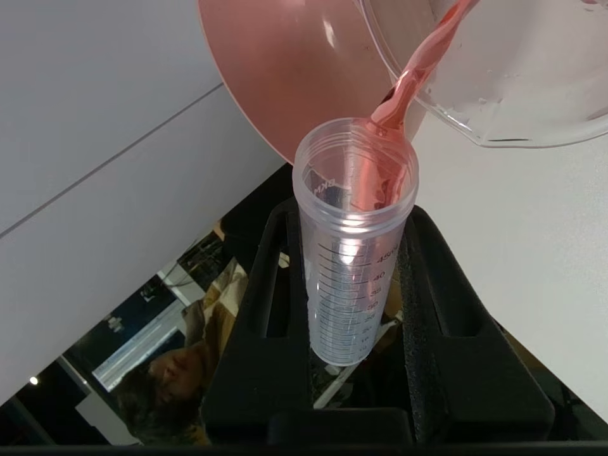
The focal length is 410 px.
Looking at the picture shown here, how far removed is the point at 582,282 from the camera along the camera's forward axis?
273 millimetres

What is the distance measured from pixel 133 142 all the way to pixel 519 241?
1.136 ft

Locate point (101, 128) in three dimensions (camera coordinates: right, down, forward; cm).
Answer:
(-17.0, -8.3, 34.6)

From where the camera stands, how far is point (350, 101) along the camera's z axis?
0.279 metres

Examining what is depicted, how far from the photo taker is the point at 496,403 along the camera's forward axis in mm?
65

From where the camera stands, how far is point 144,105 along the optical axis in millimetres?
366

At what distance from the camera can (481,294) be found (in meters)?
0.375

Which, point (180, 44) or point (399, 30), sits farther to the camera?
point (180, 44)

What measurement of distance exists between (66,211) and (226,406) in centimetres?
38.7

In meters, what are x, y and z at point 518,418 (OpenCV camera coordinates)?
(0.034, 0.030, 0.063)

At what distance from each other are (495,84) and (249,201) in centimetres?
90.7

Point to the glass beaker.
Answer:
(548, 76)

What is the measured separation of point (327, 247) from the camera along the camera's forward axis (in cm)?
11.3

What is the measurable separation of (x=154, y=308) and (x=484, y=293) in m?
2.866

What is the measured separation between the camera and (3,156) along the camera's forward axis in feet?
0.955

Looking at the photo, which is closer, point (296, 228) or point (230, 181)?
point (296, 228)

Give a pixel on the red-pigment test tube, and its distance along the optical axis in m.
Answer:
[352, 253], 0.111 m

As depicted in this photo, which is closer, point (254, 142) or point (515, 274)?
point (515, 274)

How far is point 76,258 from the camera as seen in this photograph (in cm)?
46.5
